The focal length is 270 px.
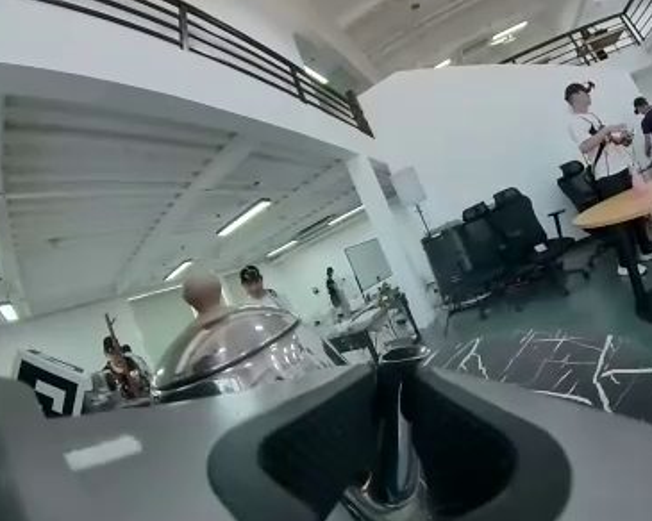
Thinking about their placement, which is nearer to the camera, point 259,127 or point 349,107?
point 259,127

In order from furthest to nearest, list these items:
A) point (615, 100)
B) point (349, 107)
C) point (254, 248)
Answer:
point (254, 248), point (349, 107), point (615, 100)

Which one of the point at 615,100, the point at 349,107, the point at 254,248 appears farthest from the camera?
the point at 254,248

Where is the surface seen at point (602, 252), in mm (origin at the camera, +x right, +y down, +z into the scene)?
(3029, -15, 2008)

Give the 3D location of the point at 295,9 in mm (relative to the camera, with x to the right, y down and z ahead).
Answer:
(-776, -4139, 3571)

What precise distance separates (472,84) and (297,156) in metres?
2.708

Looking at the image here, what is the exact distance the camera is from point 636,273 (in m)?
0.972

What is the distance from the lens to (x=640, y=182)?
2.791 feet

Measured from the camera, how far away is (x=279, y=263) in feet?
24.784

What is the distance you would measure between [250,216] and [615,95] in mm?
5426

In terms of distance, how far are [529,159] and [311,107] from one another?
2851 mm

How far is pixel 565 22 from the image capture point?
3.486 meters

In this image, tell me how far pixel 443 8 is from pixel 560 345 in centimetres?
758.0

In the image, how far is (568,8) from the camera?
3080 millimetres

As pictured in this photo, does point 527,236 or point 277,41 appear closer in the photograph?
point 527,236

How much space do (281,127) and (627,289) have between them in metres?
3.166

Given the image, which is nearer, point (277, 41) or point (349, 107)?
point (277, 41)

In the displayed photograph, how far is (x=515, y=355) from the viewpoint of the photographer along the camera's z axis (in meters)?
0.515

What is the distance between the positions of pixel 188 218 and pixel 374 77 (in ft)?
17.013

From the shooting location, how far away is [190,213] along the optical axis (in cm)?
373.7

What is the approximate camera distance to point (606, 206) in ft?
3.653

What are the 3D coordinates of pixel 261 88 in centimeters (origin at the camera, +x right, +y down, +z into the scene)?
(-63.3, -148.2, 216.3)

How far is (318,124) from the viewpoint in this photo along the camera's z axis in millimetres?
2702
